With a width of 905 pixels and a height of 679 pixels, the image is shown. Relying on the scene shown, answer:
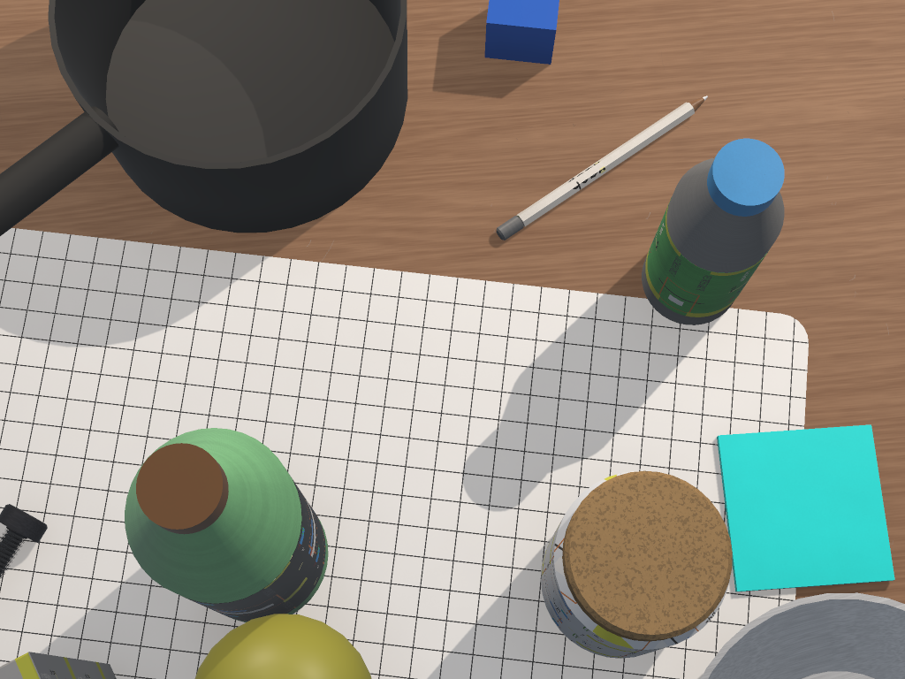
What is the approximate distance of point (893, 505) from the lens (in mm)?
695

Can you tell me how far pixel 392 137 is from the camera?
73.0cm

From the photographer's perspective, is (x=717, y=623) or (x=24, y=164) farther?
(x=717, y=623)

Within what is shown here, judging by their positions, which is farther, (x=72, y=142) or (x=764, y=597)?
(x=764, y=597)

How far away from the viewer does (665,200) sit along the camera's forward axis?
737mm

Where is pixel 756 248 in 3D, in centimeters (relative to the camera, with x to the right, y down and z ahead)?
(13.4, -4.0, 61.4)

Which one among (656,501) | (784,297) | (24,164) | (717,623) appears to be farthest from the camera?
(784,297)

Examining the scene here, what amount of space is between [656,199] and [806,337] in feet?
0.347

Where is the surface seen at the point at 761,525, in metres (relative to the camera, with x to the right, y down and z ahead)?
(0.152, 0.091, 0.686)

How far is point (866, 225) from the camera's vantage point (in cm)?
73.3

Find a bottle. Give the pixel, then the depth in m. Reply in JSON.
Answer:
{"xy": [225, 526], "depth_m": 0.506}

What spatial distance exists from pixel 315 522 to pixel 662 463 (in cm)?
18.2

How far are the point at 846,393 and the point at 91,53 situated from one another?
0.424 meters

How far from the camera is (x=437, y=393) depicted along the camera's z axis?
2.321 feet

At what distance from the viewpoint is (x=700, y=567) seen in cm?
56.9

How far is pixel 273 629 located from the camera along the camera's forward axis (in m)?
0.615

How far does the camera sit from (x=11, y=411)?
70.5cm

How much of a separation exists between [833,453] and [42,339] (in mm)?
404
